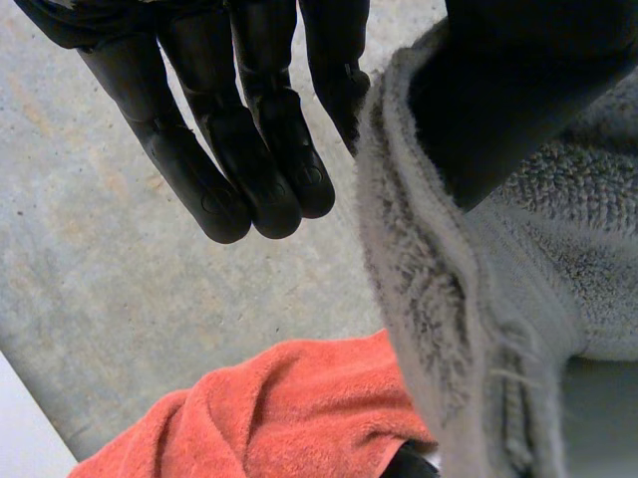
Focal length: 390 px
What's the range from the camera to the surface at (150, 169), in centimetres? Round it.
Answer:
61 cm
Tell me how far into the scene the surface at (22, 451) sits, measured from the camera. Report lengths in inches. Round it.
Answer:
22 in
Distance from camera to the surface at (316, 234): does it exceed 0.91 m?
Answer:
No
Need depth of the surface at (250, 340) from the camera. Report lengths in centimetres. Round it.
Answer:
64 cm
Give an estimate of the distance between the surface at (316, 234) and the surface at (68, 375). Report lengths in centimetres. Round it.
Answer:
44 cm
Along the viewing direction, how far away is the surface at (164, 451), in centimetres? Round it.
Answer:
29 cm
